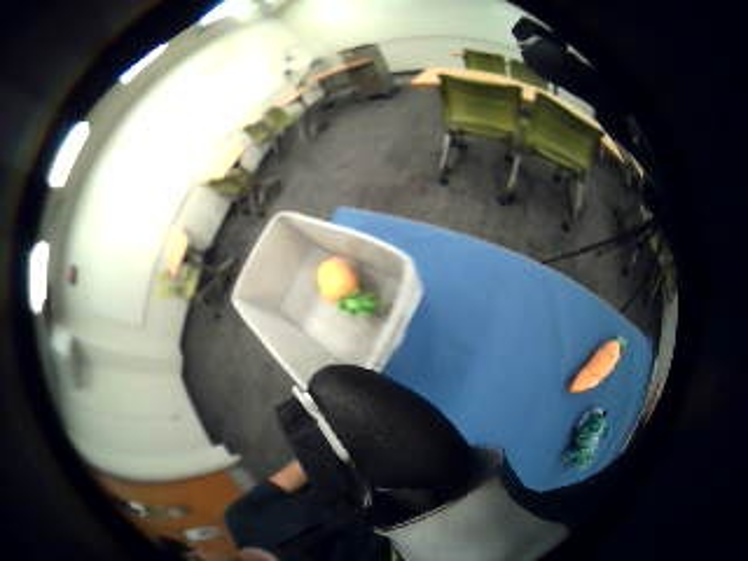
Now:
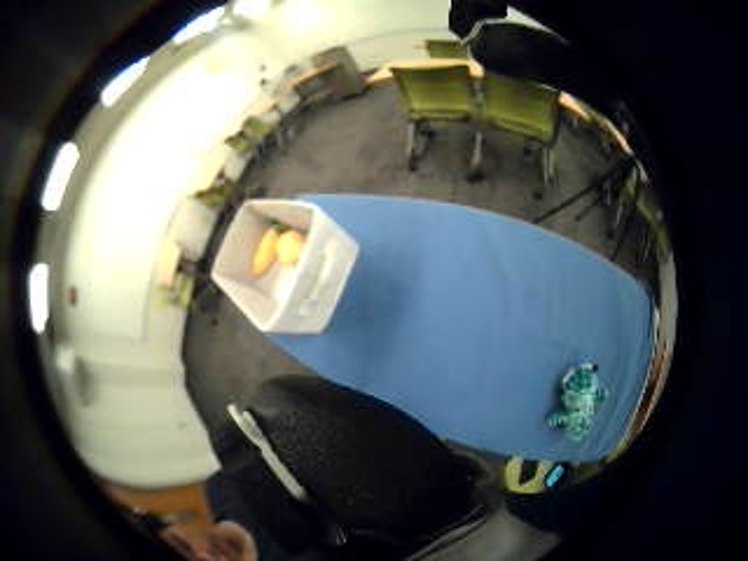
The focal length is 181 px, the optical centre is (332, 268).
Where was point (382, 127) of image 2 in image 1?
[414, 133]
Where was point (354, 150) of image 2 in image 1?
[382, 154]
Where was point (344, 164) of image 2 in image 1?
[371, 169]
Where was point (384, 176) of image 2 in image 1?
[413, 186]
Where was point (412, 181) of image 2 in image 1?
[442, 195]
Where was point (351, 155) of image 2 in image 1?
[380, 159]
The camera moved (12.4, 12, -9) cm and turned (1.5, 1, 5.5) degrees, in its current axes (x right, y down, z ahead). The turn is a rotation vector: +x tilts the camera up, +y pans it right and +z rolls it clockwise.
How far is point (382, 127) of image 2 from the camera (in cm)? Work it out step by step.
Match in image 1: (414, 133)
Lens distortion: too large to triangulate
Depth by eye ≈ 152.5 cm
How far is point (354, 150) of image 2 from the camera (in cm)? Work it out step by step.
Match in image 1: (382, 154)
Lens distortion: too large to triangulate
Depth by eye ≈ 160.4 cm
